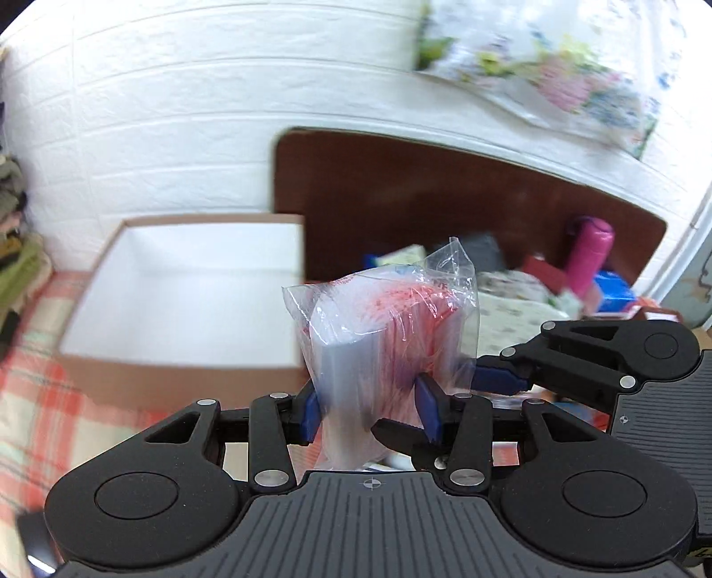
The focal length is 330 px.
- the point at (308, 263) range from camera: 21.5 inches
- distance camera to the point at (347, 137): 15.9 inches
- estimated depth of the point at (154, 420): 13.4 inches
- distance between the point at (206, 504) and the point at (616, 401): 5.8 inches
- lens-to-point at (221, 331) distance: 17.8 inches
